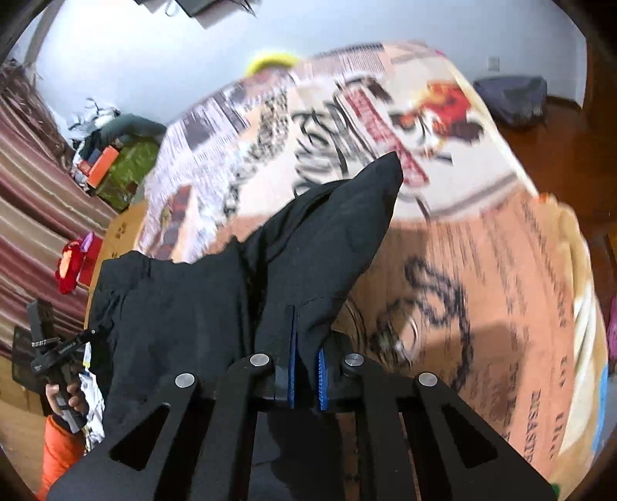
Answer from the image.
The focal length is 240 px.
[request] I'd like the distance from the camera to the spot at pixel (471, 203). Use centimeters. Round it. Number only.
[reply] 21
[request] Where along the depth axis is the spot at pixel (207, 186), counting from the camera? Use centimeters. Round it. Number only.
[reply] 43
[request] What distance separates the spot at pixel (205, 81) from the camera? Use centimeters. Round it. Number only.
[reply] 100
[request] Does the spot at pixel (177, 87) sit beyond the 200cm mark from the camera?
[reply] no
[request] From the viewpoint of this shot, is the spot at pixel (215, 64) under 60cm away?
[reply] no
